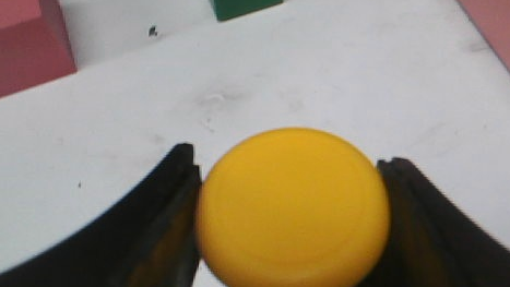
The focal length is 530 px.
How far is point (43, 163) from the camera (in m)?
0.314
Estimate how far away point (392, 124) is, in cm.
33.2
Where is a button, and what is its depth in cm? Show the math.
Pixel: (294, 215)
Edges: (227, 286), (359, 149)
Size in the image = sqrt((359 - 227)**2 + (286 - 149)**2) = 190 px
Physical size ~ 3.7 cm
Distance = focal length * physical size / size in the image = 530 * 3.7 / 190 = 10.3 cm
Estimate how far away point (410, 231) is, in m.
0.096
